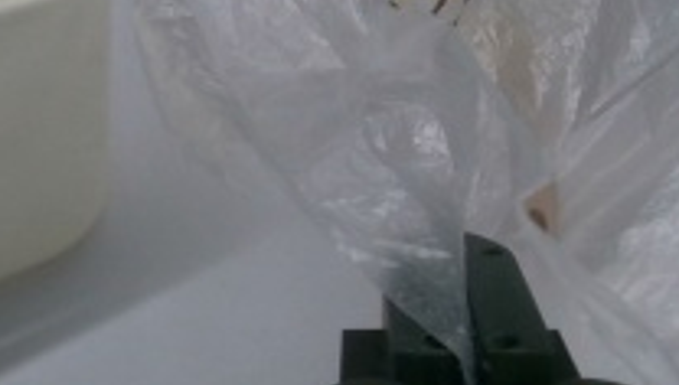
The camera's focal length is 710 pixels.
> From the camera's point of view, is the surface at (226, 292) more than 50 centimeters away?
No.
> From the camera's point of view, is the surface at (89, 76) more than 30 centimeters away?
No.
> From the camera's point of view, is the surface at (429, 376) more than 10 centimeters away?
No.
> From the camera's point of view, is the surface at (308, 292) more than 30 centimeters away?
No.
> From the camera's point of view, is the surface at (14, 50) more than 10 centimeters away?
Yes.
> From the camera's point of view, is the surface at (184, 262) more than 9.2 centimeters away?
Yes.
